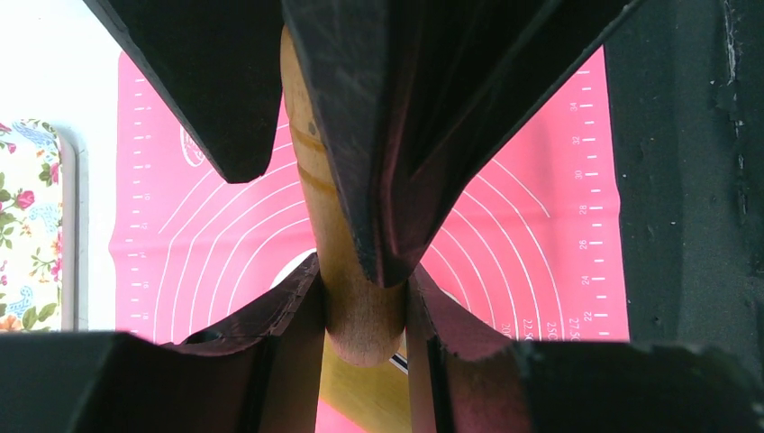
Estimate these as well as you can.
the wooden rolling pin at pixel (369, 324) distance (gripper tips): 6.6 cm
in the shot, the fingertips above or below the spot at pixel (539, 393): above
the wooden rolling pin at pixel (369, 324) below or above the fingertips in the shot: below
